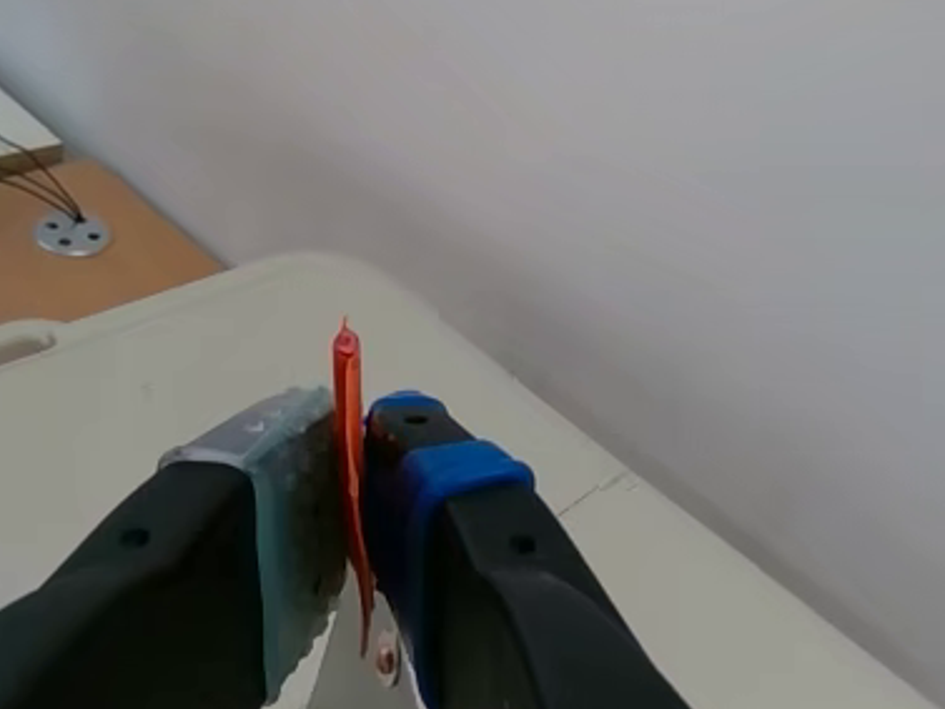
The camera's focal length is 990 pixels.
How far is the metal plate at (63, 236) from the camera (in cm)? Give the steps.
Physical size ≈ 7.4 cm
Edge pixels: (33, 228), (107, 242)
Size in pixels = √((107 − 33)² + (242 − 228)²) = 75 px
Distance from the camera = focal length × physical size ÷ size in pixels = 990 × 7.4 ÷ 75 = 97.7 cm
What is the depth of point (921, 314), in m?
0.595
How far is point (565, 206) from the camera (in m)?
0.730
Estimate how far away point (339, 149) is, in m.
0.854
